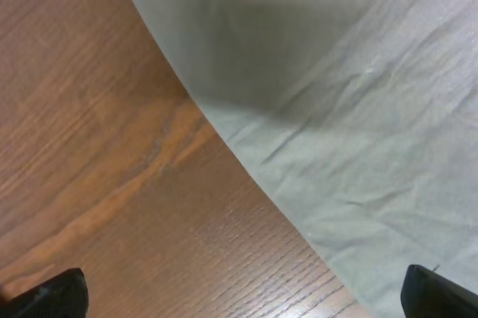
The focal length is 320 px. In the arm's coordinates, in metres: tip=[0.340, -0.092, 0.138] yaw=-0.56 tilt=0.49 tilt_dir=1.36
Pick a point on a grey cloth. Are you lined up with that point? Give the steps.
Grey cloth: pixel (379, 102)
Going straight down, the gripper lands at: (278, 228)
Error right in the picture ≈ 0.067 m
Error up in the picture ≈ 0.087 m
Picture right, in the arm's axes = (cos(yaw), sin(yaw)) = (cos(-0.56), sin(-0.56)) = (0.847, -0.531)
Picture up, in the arm's axes = (-sin(yaw), cos(yaw)) = (0.531, 0.847)
Move = error right × picture right + error up × picture up = 0.067 × (0.847, -0.531) + 0.087 × (0.531, 0.847) = (0.103, 0.038) m
Goal = tip + move = (0.340, -0.092) + (0.103, 0.038) = (0.443, -0.054) m
Distance to move = √(0.103² + 0.038²) = 0.110 m
Lined up (within 0.02 m)? 0.110 ≥ 0.02, so no
